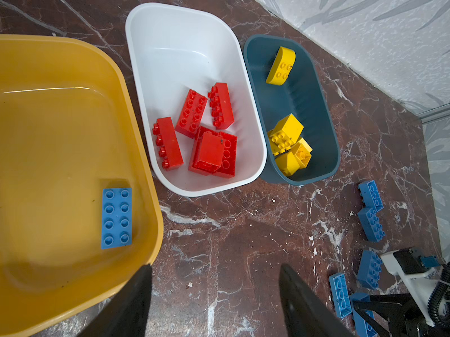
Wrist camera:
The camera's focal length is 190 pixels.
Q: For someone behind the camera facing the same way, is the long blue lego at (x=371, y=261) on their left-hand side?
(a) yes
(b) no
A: (b)
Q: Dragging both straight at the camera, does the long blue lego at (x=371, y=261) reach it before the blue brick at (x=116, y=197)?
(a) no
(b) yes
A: (a)
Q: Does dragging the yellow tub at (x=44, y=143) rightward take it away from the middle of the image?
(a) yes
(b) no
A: (b)
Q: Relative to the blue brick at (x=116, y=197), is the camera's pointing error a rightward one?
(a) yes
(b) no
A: (a)
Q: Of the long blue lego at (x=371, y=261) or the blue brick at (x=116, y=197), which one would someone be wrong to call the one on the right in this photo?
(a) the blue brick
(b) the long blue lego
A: (a)
